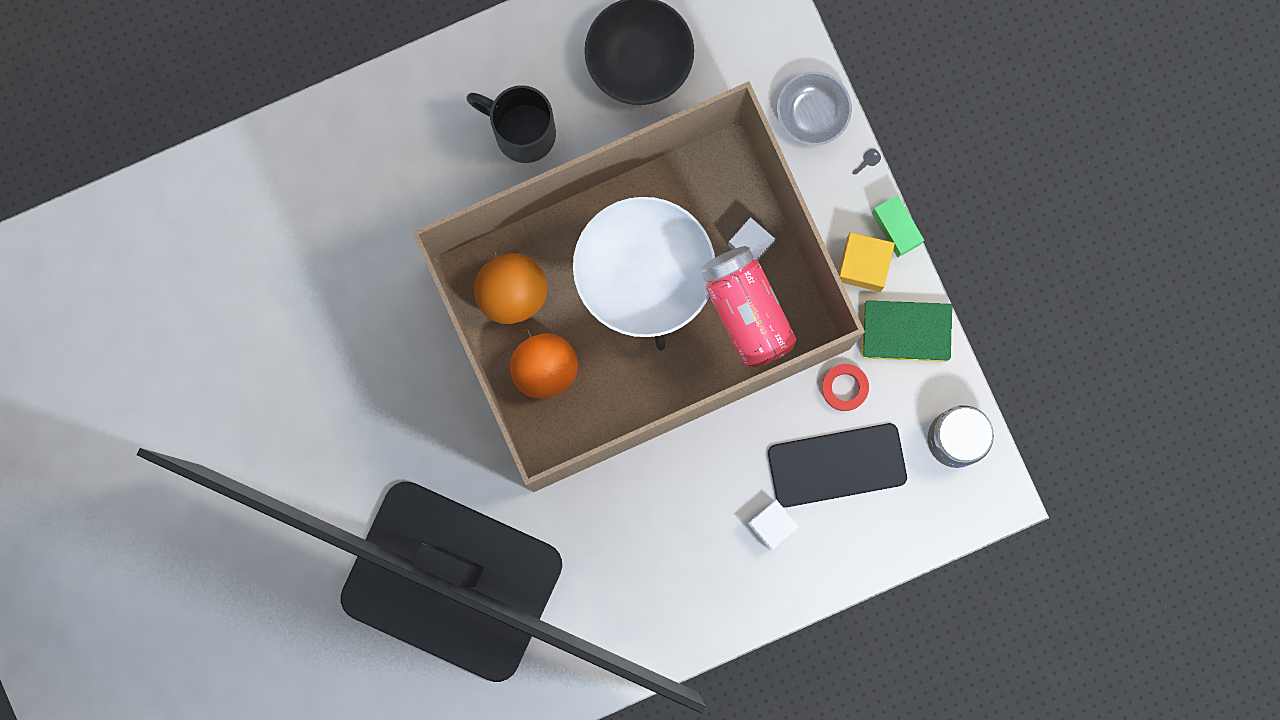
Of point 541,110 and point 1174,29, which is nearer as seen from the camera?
point 541,110

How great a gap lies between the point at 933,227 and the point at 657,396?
0.971 m

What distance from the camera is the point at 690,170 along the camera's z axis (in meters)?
3.191

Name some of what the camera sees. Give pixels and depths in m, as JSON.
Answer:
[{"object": "jar", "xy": [960, 436], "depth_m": 3.070}, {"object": "bowl", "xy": [639, 51], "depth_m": 3.201}]

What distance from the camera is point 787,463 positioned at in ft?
10.357

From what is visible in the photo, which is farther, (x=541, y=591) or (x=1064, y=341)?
(x=1064, y=341)

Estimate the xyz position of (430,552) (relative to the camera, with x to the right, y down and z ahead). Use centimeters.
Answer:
(-21.9, 20.2, 287.8)

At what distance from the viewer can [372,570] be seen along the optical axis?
3146mm

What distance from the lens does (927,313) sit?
3155mm

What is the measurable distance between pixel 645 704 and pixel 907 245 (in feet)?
3.515

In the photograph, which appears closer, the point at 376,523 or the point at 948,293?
the point at 376,523

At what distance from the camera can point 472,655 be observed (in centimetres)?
313.8

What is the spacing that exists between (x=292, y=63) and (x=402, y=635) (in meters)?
1.195

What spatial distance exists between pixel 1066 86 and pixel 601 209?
3.623ft

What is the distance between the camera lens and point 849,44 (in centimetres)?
404.0

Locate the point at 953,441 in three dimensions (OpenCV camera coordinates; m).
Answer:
(0.350, 0.091, 3.070)

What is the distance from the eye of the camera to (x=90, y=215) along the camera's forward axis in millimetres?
3190

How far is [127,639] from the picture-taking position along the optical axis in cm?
314.9
